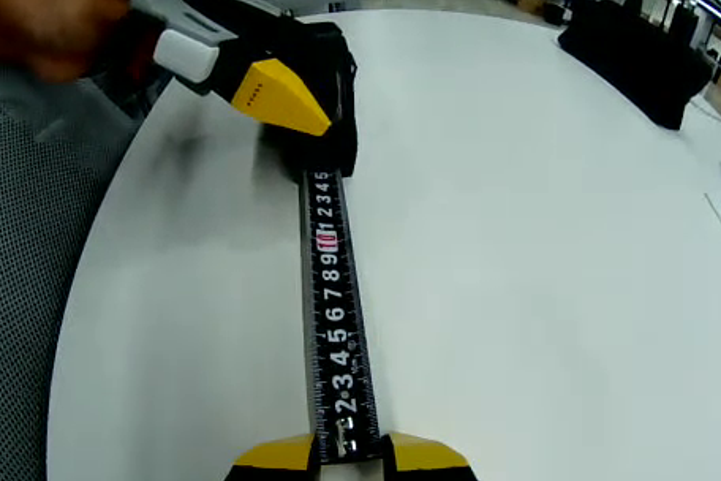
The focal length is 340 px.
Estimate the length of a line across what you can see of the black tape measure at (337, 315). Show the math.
Real size ≈ 2.2 cm
Edges: (307, 319), (360, 312)
Apparent size = √((360 - 307)² + (319 - 312)²) = 53 px
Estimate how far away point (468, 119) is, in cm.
22.6
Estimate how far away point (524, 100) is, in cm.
24.4
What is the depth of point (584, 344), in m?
0.133
